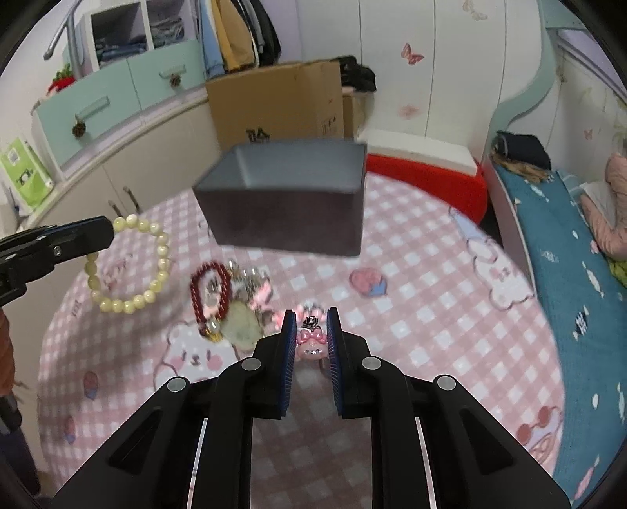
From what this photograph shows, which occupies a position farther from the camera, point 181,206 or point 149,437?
point 181,206

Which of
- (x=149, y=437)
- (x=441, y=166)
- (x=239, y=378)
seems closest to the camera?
(x=149, y=437)

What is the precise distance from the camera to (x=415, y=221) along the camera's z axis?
0.230m

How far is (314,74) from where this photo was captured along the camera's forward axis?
617 mm

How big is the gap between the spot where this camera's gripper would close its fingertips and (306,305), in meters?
0.051

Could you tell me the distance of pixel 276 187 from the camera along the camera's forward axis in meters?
0.168

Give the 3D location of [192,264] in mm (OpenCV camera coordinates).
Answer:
(-116, 4, 222)

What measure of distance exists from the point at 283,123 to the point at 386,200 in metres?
0.654

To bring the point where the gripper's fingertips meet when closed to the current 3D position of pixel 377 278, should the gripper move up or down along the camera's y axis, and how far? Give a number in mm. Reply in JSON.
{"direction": "up", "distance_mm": 22}

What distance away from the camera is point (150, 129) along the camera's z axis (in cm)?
60.3

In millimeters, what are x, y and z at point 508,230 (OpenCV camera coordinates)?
(797, -120, 724)

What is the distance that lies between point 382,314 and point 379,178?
7.45 inches

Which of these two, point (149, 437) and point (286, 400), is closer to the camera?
point (149, 437)

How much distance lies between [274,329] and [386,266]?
10.3 centimetres

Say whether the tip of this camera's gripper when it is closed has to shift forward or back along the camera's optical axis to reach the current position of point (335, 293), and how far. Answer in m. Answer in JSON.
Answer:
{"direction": "forward", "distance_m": 0.056}

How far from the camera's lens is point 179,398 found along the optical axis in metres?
0.058

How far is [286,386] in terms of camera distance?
7.5 cm

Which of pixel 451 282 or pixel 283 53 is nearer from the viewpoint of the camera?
pixel 451 282

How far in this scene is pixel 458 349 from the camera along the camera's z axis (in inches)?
5.54

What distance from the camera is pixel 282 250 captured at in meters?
0.218

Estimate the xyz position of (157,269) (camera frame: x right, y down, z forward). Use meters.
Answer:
(-0.161, 0.010, 0.221)

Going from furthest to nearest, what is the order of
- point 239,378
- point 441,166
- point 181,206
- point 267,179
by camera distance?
1. point 441,166
2. point 181,206
3. point 267,179
4. point 239,378

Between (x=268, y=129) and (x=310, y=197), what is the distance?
760 mm

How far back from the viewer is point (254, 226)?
202 mm

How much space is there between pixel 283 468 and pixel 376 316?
0.403ft

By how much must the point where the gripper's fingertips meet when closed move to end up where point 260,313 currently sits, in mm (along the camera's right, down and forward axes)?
(-37, 2, 44)

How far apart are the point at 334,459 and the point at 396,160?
118.9 centimetres
